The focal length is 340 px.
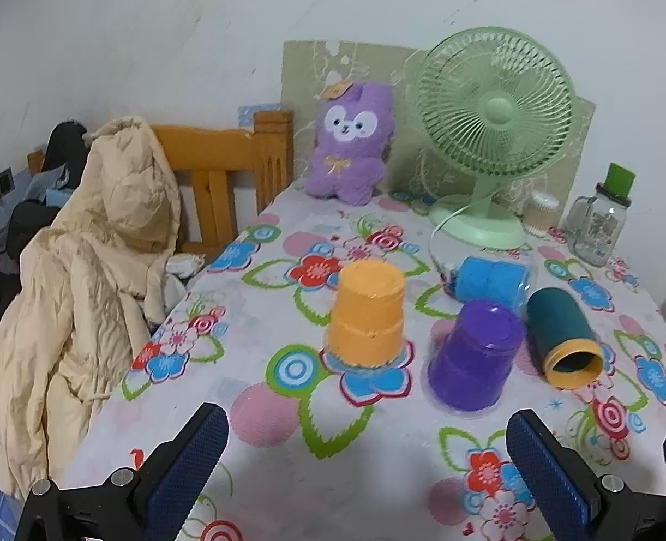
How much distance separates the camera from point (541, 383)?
26.6 centimetres

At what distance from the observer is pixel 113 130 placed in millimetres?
594

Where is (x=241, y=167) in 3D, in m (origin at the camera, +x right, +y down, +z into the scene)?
(-0.188, -0.212, 0.646)

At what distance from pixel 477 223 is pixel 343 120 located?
277 mm

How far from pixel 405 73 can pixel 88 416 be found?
2.287ft

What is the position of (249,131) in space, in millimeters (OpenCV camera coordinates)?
(-170, -278, 615)

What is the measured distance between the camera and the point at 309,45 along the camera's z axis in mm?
527

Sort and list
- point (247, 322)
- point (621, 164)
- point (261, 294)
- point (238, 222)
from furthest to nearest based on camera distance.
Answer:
point (238, 222), point (621, 164), point (261, 294), point (247, 322)

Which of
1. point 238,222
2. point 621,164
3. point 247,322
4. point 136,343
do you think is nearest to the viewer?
point 247,322

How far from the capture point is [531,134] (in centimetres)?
34.6

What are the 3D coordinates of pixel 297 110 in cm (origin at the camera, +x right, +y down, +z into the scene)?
(-7.5, -31.4, 60.3)

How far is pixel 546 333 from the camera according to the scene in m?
0.274

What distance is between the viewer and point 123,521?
0.151 ft

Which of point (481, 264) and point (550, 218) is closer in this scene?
point (481, 264)

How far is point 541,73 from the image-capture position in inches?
11.87

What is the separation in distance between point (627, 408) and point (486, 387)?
199 millimetres

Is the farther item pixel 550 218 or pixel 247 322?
pixel 550 218

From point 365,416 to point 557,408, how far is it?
0.183m

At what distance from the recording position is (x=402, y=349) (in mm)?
305

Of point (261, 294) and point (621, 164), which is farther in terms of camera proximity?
point (621, 164)

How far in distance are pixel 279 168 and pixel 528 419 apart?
0.618 m

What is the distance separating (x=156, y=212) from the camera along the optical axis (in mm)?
614

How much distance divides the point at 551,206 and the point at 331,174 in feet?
1.287
